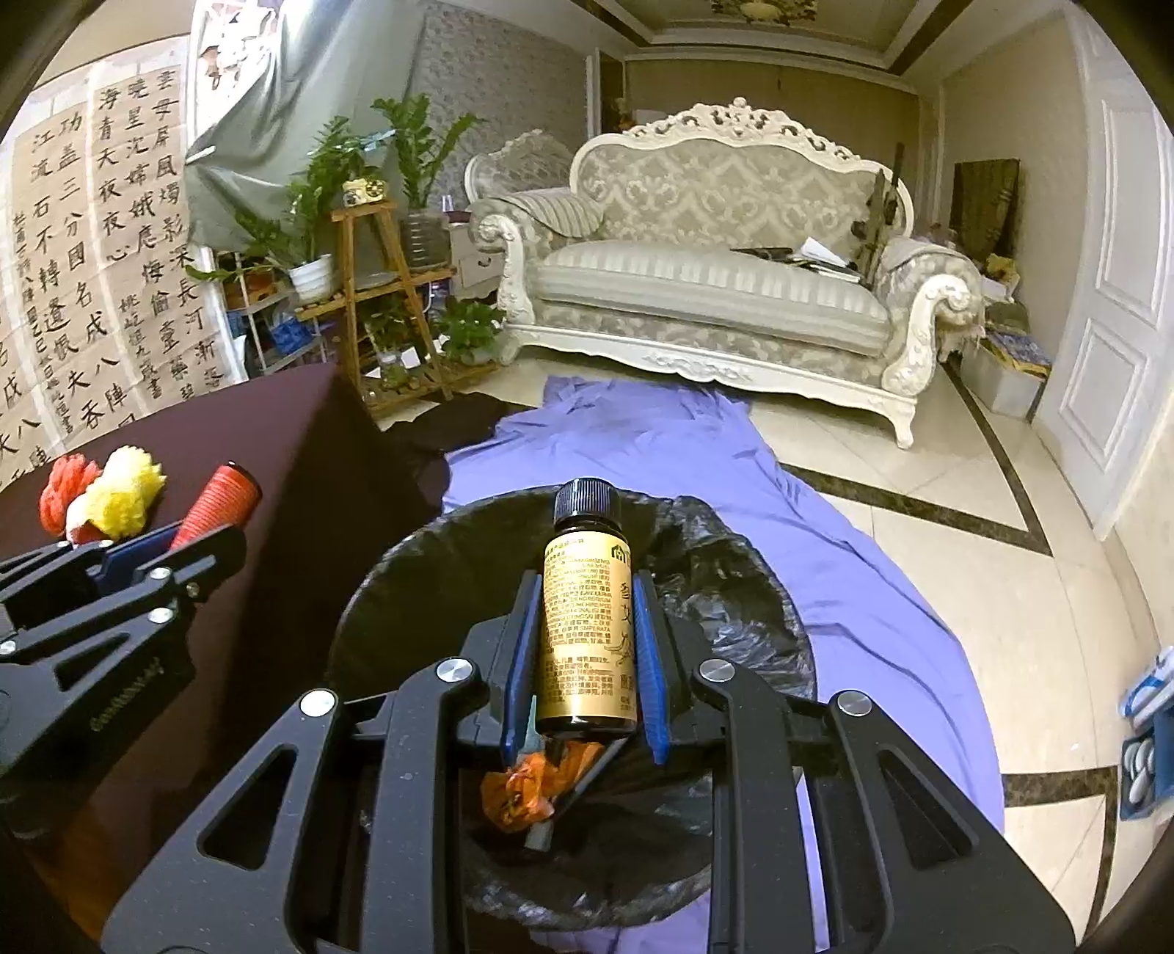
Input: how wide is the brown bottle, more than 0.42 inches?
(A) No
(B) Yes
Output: (B) Yes
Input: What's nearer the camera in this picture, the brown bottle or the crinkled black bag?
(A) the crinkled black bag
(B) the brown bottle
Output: (B) the brown bottle
